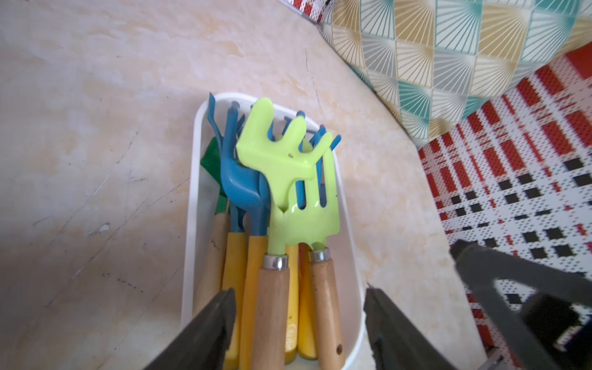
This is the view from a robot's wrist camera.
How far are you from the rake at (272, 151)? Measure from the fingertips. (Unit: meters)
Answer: 0.100m.
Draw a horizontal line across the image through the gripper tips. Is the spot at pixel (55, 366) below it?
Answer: Yes.
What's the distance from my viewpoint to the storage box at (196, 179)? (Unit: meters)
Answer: 0.159m.
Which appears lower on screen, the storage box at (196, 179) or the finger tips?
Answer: The finger tips.
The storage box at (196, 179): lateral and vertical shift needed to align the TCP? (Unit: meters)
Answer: 0.079m left and 0.018m up.
